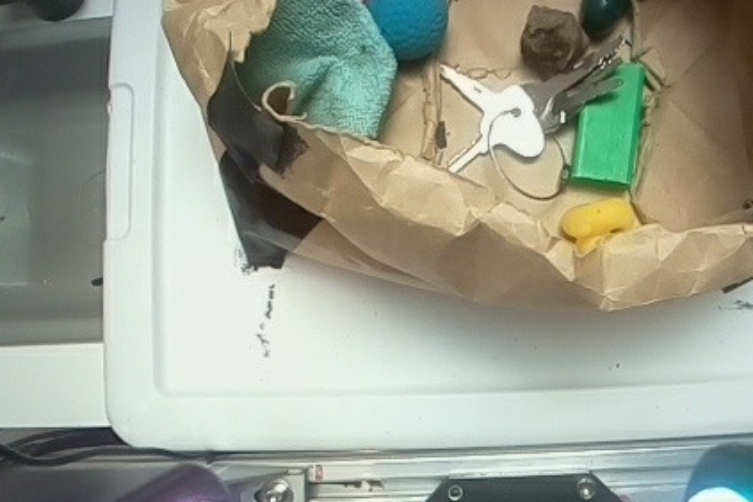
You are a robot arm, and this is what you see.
Question: Would it be a mistake to describe the darker blue ball as being to the left of the green block near (x=609, y=127) in this photo?
Answer: No

Question: If the green block near (x=609, y=127) drifted to the right in the image and the darker blue ball didn't move, would the two get closer horizontally?
Answer: No

Question: If you rotated this photo by 180 degrees, would the green block near (x=609, y=127) be the higher of the two, compared with the darker blue ball?
Answer: Yes

Question: Would the brown rock mostly fit inside a crop of the image's right half?
Answer: Yes

